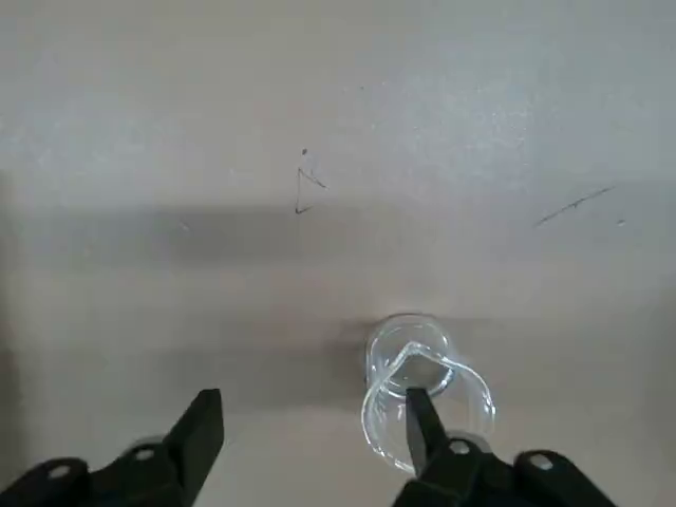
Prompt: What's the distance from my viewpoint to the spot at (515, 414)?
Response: Close to 21.6 centimetres.

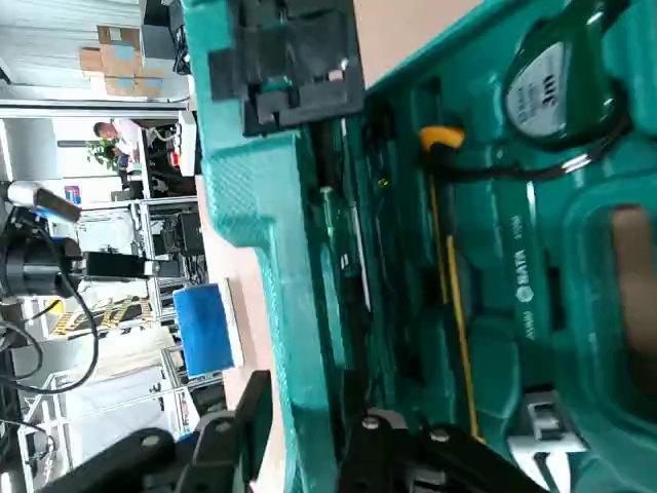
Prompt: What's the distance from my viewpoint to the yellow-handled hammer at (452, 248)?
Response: Close to 28.0 centimetres.

